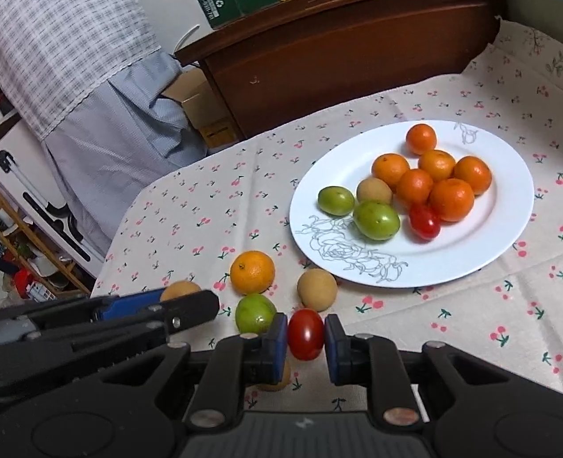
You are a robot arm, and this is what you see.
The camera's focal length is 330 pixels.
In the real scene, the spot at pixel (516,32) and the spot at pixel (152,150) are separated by sixty-seven centimetres, point to point.
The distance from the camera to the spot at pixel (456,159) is twenty-six centimetres.
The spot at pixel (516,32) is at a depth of twenty-eight centimetres.
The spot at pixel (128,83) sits fifty-nine centimetres from the camera.
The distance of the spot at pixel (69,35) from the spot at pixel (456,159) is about seventy-one centimetres.
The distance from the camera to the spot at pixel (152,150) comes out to sixty-four centimetres.
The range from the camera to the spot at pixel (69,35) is forty-eight centimetres.
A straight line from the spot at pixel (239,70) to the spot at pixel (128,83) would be twenty-nine centimetres long.
